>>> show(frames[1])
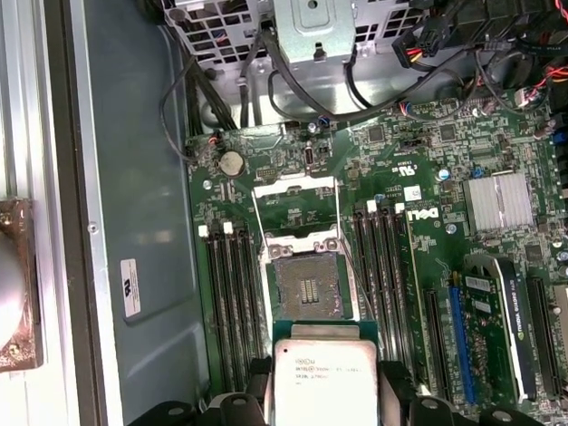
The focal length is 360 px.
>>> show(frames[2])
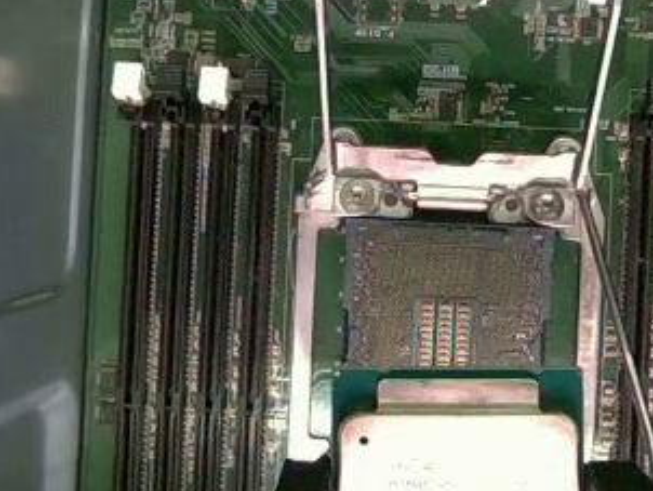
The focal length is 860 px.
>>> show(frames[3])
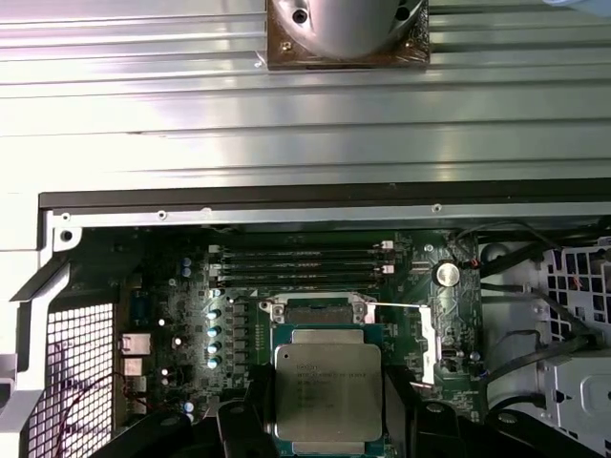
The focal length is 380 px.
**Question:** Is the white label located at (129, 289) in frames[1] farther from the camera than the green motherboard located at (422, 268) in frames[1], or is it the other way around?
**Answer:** the green motherboard

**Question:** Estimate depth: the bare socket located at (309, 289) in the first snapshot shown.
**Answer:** about 11.5 inches

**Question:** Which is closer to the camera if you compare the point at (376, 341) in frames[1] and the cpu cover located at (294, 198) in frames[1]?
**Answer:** the point at (376, 341) in frames[1]

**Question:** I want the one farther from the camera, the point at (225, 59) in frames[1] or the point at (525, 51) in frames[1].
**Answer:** the point at (225, 59) in frames[1]

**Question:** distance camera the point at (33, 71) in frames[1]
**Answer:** about 13.6 inches

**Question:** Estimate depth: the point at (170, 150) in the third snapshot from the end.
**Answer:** about 11.2 inches

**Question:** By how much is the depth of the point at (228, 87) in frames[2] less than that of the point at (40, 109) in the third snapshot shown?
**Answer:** 6.5 inches

